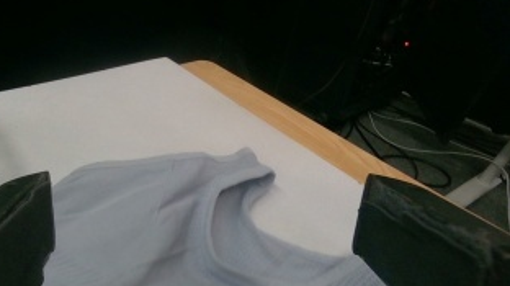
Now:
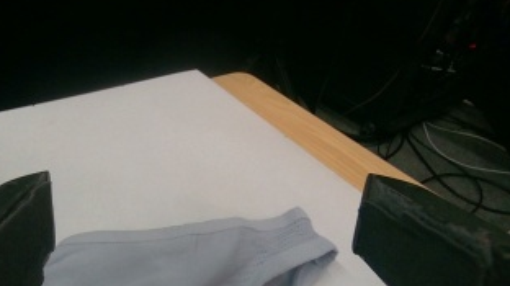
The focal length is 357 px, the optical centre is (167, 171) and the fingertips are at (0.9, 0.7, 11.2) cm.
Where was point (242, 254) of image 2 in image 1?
[205, 174]
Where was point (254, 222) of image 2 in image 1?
[214, 156]
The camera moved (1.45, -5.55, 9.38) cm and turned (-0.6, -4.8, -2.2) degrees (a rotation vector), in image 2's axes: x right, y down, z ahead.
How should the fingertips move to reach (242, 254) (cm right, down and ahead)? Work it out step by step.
In image 1: (205, 174)
Lens distortion: small
With the camera's turn undone = (205, 174) rotated by (0.6, 4.8, 2.2) degrees = (236, 172)
Shift in y = 172 - 254 = -82 px
Pixels from centre = 172 - 171 = 1 px
Depth = (focal length * move down - pixels from centre * move ahead) / shift = (357 * (-5.55) - 1 * 9.38) / (-82) = (-1981.35 - 9.38) / (-82) = -1990.73 / (-82) = 24.3 cm
Right of the camera = (x - centre x) * depth / focal length = (242 - 167) * 24.3 / 357 = 5.1 cm
Down from the camera = (y - centre y) * depth / focal length = (254 - 171) * 24.3 / 357 = 5.6 cm
Offset = (right, down, depth) - fingertips = (5.1, 5.6, 24.3) - (0.9, 0.7, 11.2) = (4.2, 4.9, 13.1) cm
Is that point where the fingertips would close? no
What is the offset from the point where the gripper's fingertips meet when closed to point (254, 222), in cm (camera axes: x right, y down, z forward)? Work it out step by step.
In image 1: (214, 156)
Lens distortion: small
With the camera's turn undone = (214, 156) rotated by (0.6, 4.8, 2.2) degrees = (245, 154)
Shift in y = 154 - 222 = -68 px
Pixels from centre = 154 - 171 = -17 px
Depth = (focal length * move down - pixels from centre * move ahead) / shift = (357 * (-5.55) - (-17) * 9.38) / (-68) = (-1981.35 - (-159.46)) / (-68) = -1821.89 / (-68) = 26.8 cm
Right of the camera = (x - centre x) * depth / focal length = (254 - 167) * 26.8 / 357 = 6.5 cm
Down from the camera = (y - centre y) * depth / focal length = (222 - 171) * 26.8 / 357 = 3.8 cm
Offset = (right, down, depth) - fingertips = (6.5, 3.8, 26.8) - (0.9, 0.7, 11.2) = (5.6, 3.1, 15.6) cm
Is that point where the fingertips would close? no
